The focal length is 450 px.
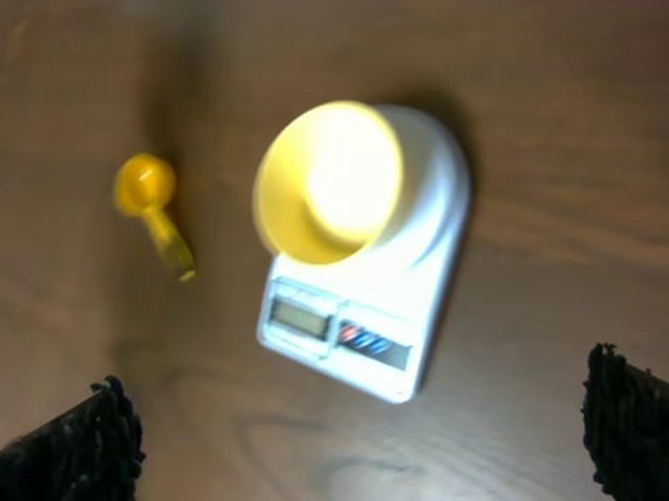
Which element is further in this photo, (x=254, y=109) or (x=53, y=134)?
(x=53, y=134)

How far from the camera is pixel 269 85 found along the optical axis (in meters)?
0.476

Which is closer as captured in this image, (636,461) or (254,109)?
(636,461)

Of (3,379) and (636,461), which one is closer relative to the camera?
(636,461)

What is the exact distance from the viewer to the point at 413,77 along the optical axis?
15.33 inches

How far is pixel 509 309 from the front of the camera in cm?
32.1

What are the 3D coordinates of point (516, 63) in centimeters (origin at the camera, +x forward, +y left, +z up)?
(34.4, -14.1, 14.5)

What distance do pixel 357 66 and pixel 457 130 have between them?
124 millimetres

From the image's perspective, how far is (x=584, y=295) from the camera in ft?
0.978

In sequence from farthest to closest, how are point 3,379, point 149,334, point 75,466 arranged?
point 3,379
point 149,334
point 75,466

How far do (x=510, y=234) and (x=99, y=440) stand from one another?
0.303 meters

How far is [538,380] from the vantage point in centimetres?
30.5

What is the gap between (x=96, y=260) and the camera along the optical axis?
58.6cm

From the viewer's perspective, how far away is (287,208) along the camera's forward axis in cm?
36.2

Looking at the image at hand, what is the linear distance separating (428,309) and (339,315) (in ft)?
0.250

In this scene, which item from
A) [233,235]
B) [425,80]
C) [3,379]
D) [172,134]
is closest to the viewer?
[425,80]

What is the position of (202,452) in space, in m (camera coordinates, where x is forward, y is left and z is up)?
(0.448, 0.129, -0.200)

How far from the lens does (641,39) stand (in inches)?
11.88

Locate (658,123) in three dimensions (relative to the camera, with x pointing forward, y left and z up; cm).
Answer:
(29.0, -21.4, 8.4)

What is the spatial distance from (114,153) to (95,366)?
274 millimetres

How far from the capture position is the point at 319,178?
0.372 meters

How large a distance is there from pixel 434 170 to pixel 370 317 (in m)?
0.122

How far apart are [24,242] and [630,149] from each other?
776mm
